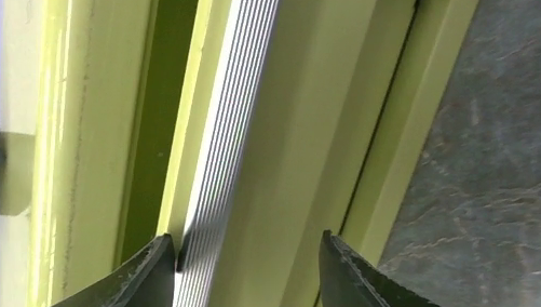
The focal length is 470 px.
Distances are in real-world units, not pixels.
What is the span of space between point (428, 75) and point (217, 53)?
0.13 metres

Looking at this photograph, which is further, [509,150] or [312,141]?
[509,150]

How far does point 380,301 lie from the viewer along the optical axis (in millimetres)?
89

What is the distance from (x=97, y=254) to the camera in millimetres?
186

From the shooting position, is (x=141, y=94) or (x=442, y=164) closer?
(x=141, y=94)

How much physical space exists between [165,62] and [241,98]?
0.06 metres

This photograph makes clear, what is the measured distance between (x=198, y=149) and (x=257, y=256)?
0.203ft

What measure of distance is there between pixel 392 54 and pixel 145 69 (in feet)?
0.39

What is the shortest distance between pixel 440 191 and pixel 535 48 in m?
0.07

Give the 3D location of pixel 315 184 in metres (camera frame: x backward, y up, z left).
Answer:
(-0.183, -0.012, -0.017)

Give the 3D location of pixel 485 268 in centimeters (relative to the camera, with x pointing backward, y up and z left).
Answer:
(-20.2, -5.0, -9.3)

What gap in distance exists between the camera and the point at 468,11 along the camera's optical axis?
0.22 meters

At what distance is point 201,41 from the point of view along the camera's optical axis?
0.13m

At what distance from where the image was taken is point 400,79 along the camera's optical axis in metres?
0.23

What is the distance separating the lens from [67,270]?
0.18m

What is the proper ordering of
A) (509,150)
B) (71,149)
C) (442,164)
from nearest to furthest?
(71,149) → (509,150) → (442,164)

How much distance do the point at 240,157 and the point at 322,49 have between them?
0.05 metres

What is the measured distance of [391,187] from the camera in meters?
0.24

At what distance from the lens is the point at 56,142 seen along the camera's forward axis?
16.7 cm

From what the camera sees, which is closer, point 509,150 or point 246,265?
point 246,265

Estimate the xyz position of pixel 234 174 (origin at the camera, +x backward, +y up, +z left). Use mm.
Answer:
(-140, -7, 11)

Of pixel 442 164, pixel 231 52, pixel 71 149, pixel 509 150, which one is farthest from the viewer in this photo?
pixel 442 164

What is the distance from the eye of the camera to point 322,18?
157 mm
